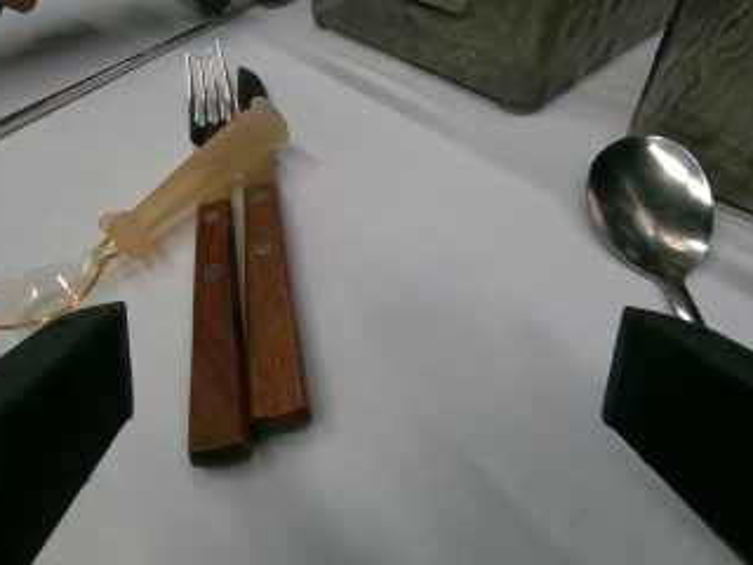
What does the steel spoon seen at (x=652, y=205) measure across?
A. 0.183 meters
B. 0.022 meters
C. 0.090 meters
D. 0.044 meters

D

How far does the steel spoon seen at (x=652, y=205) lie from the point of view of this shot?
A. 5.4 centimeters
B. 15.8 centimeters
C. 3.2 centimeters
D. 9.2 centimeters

B

